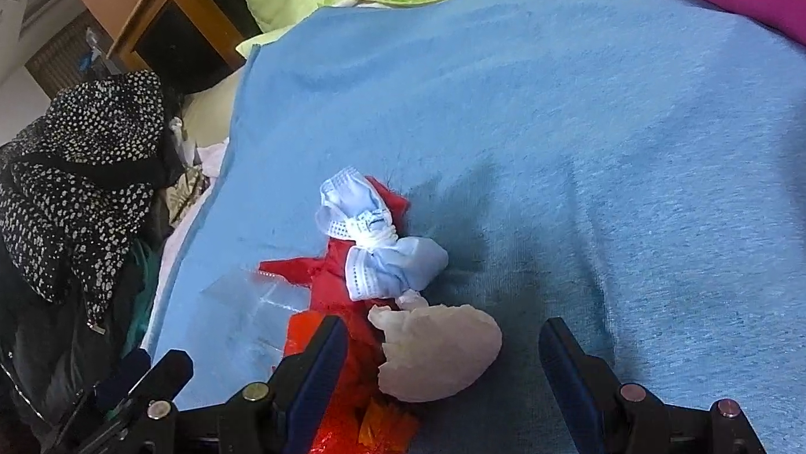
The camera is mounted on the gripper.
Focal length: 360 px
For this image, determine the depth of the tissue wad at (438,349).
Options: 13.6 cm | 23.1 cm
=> 13.6 cm
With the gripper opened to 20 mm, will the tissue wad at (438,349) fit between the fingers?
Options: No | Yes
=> No
